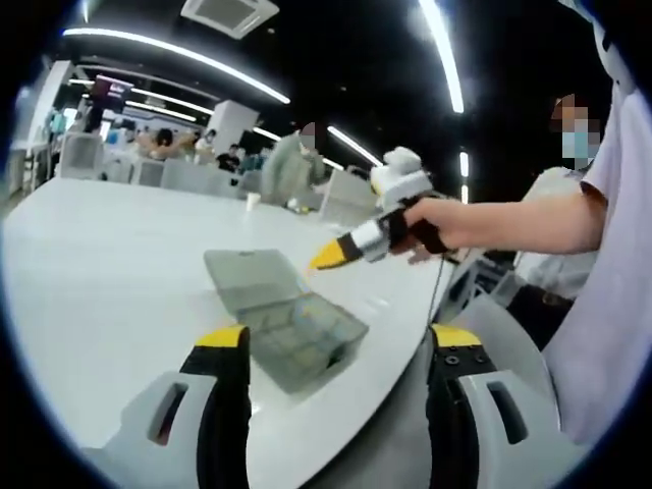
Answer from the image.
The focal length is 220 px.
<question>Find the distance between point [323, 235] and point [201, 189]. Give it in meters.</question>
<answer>0.748</answer>
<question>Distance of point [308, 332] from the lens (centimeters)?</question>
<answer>31.6</answer>
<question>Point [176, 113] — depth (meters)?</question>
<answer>3.871</answer>
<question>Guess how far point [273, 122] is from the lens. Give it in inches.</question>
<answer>186.4</answer>
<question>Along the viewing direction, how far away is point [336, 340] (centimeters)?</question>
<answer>28.7</answer>
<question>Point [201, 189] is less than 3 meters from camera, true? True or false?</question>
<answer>True.</answer>
